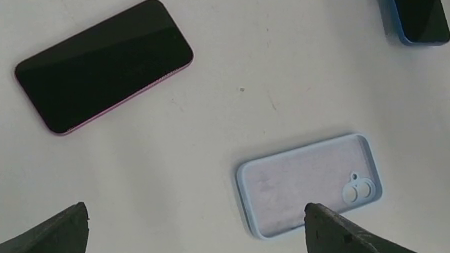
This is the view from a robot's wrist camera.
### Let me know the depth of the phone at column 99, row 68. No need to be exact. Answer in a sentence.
I'd say 13 inches.

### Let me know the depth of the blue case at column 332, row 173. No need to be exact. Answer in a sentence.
I'd say 16 inches.

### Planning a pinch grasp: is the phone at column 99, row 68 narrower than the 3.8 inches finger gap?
Yes

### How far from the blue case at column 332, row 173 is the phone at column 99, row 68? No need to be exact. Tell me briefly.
Straight line: 10 inches.

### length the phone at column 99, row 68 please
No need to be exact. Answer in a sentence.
I'd guess 6 inches.

